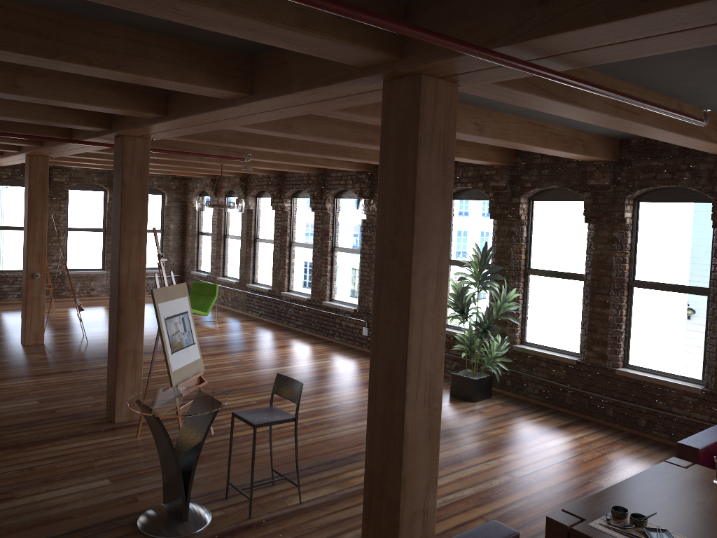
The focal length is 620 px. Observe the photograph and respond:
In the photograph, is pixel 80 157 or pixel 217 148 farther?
pixel 80 157

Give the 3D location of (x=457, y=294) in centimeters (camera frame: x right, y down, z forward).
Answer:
(130, 71, 812)

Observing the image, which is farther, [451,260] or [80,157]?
[80,157]

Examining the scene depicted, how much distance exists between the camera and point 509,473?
19.1 feet

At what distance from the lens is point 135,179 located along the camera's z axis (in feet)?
21.8

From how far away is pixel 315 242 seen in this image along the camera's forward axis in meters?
12.0

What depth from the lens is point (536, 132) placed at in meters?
6.24

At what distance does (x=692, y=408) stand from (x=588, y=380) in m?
1.21

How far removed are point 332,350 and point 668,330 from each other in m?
5.52

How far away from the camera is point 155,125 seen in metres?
5.65

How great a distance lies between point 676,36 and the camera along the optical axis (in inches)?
92.7

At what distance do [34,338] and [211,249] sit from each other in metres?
5.79

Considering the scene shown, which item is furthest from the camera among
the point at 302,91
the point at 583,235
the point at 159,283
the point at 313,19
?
the point at 159,283

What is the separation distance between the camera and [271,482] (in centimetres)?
507

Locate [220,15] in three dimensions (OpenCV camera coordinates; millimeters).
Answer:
(-554, -904, 2497)

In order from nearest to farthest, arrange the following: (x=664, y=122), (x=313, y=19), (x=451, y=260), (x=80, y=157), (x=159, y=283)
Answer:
(x=313, y=19) < (x=664, y=122) < (x=451, y=260) < (x=80, y=157) < (x=159, y=283)

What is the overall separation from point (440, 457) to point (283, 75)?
409 cm

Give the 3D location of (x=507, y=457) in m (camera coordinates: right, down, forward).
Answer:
(1.49, 2.18, 6.23)

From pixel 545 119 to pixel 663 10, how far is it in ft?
13.7

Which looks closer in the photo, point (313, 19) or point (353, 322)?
point (313, 19)

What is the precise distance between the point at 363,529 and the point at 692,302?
506cm

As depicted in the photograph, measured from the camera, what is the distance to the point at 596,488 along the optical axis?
5.58m

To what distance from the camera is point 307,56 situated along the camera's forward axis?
3.70 meters
